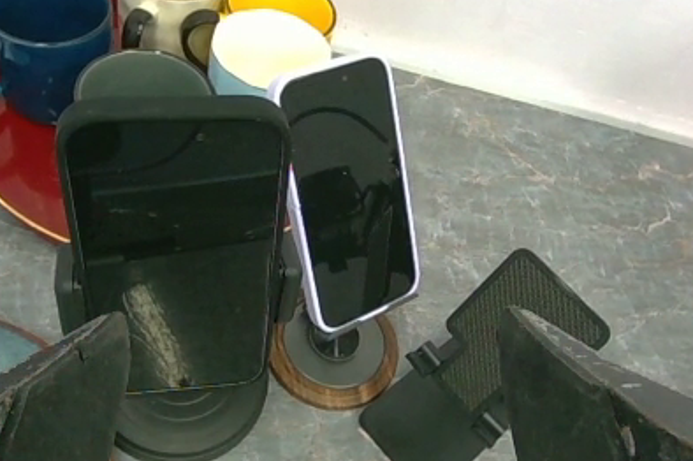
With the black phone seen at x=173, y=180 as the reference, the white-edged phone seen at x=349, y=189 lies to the right in the picture.
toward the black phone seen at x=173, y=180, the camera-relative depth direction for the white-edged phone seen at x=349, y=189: closer
